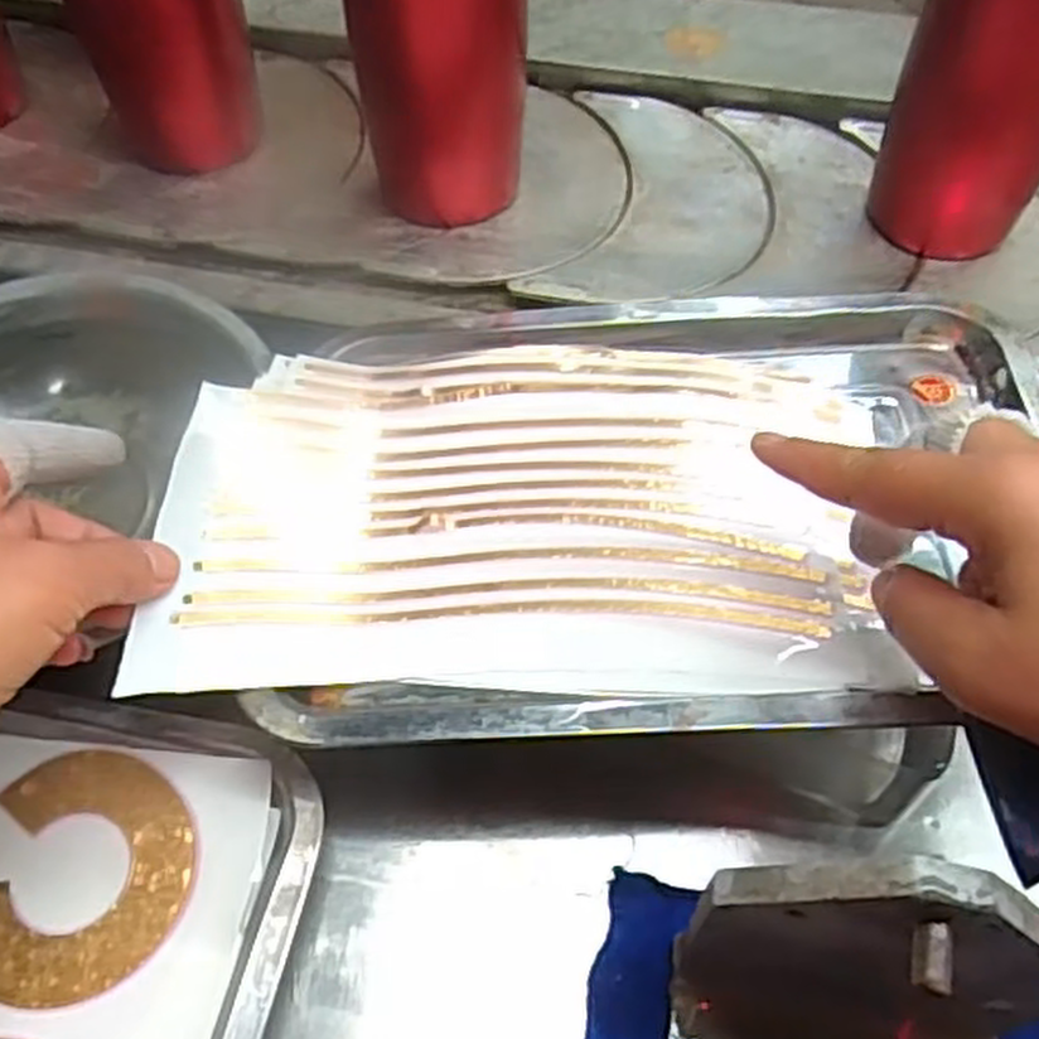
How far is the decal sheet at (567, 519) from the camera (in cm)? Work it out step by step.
Edge pixels: (113, 681), (926, 676)
Real span ~ 31.1 cm
Span in pixels = sqrt((926 - 113)**2 + (681 - 676)**2) = 813 px
Focal length ~ 1000 px
Distance = focal length * real span / span in pixels = 1000 * 31.1 / 813 = 38.3 cm
